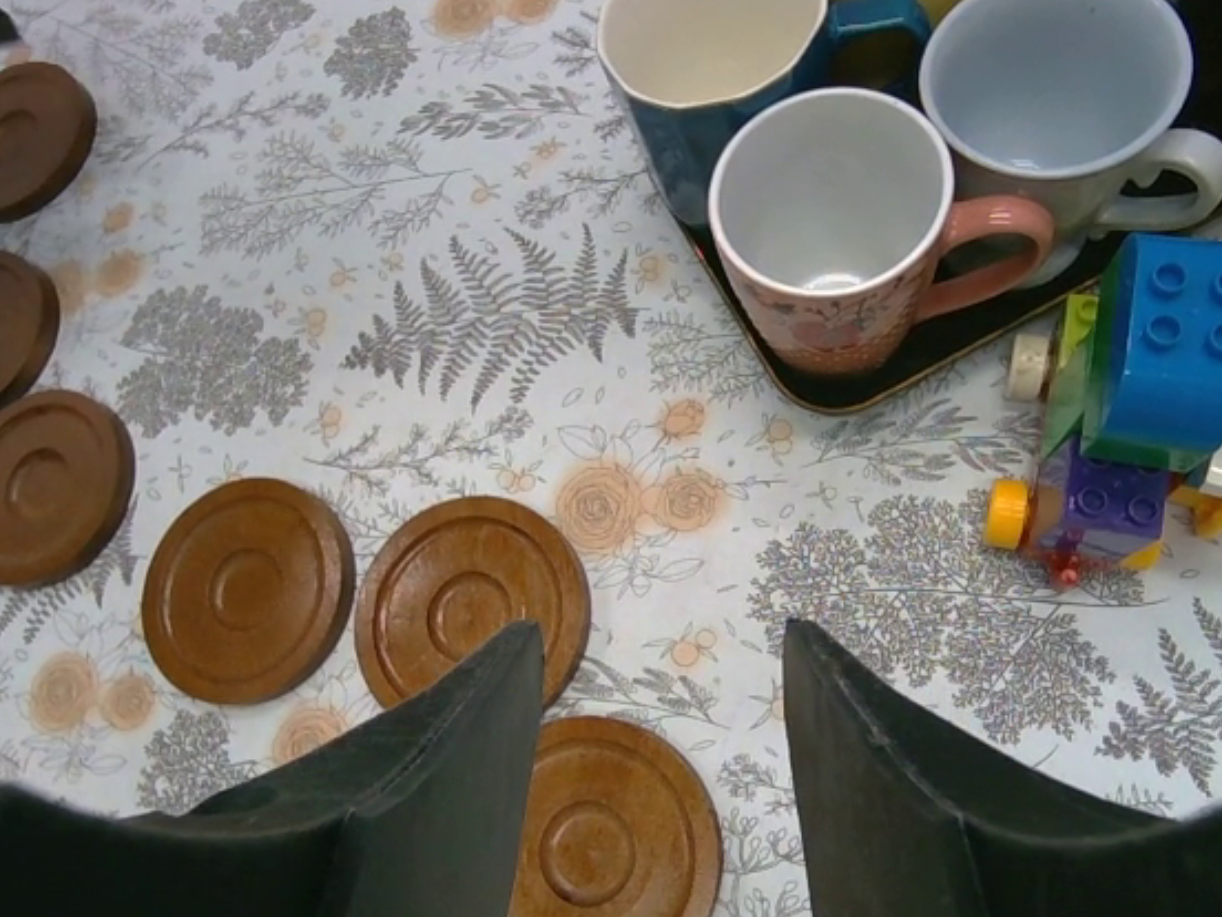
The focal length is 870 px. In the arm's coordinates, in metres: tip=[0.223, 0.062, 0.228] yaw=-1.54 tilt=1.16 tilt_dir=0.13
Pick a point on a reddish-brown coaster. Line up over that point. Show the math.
Reddish-brown coaster: pixel (620, 842)
Where the gripper would land: (787, 718)
Error right in the picture ~ -0.069 m
Error up in the picture ~ -0.048 m
Picture right, in the arm's axes = (cos(yaw), sin(yaw)) = (cos(-1.54), sin(-1.54)) = (0.031, -1.000)
Picture up, in the arm's axes = (-sin(yaw), cos(yaw)) = (1.000, 0.031)
Move = error right * picture right + error up * picture up = -0.069 * (0.031, -1.000) + (-0.048) * (1.000, 0.031) = (-0.050, 0.068) m
Target = tip + move = (0.223, 0.062) + (-0.050, 0.068) = (0.173, 0.130) m
Length of the move = sqrt((-0.050)**2 + 0.068**2) = 0.084 m
Lined up already (within 0.02 m)? 0.084 >= 0.02, so no
